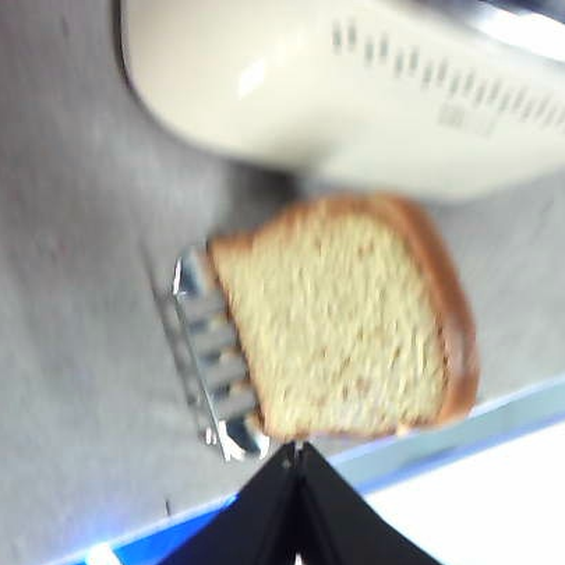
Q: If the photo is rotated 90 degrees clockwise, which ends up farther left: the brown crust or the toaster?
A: the brown crust
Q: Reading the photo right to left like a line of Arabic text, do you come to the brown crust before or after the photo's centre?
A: before
